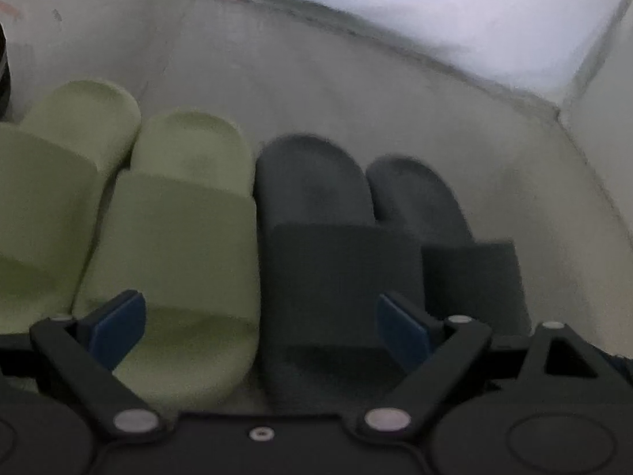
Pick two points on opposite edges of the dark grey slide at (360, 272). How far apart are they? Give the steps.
Physical size: about 10.6 cm
Endpoints: (262, 274), (422, 271)
Apparent size = sqrt((422 - 262)^2 + (274 - 271)^2) = 160 px
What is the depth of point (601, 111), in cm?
67.3
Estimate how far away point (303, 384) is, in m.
0.231
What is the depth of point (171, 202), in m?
0.240
